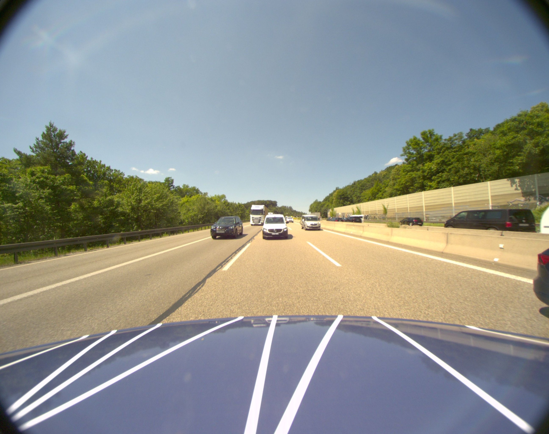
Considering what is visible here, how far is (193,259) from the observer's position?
790cm

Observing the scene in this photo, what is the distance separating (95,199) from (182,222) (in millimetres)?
19785

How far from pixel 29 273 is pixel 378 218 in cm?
5655

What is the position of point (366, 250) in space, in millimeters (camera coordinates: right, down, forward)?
(4351, 1481, 9248)

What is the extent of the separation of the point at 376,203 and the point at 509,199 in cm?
2556

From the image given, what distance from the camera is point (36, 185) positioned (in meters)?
14.7

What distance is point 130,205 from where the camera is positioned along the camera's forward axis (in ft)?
71.8

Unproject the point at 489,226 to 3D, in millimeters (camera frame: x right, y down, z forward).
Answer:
(14136, 499, 12734)

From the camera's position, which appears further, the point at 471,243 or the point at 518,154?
the point at 518,154

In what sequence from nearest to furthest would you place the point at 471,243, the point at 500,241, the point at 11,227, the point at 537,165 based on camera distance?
the point at 500,241, the point at 471,243, the point at 11,227, the point at 537,165

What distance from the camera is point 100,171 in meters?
40.5

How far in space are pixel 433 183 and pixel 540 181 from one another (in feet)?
39.9

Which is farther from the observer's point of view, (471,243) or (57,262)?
(57,262)

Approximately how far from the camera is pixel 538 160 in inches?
942

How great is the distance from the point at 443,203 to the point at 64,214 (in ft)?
158

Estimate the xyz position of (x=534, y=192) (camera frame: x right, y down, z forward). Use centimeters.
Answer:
(3293, -334, 2451)

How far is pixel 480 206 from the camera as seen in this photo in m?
28.8

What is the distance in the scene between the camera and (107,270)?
21.3 ft

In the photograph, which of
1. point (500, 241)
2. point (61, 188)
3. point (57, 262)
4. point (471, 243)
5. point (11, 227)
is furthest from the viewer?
point (61, 188)

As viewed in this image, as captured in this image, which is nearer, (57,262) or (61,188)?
(57,262)

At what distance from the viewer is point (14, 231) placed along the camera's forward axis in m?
12.6

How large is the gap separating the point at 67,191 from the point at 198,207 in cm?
2513

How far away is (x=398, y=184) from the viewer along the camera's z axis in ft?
153
